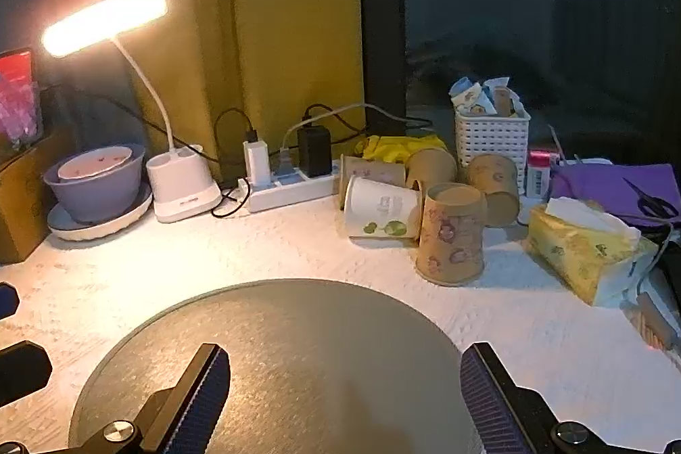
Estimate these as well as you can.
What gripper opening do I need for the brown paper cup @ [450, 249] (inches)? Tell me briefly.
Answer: About 2.4 in, judging by the image.
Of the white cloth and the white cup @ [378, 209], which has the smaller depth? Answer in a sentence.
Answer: The white cloth is closer.
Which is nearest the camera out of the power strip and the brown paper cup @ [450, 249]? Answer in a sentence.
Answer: The brown paper cup is nearer the lens.
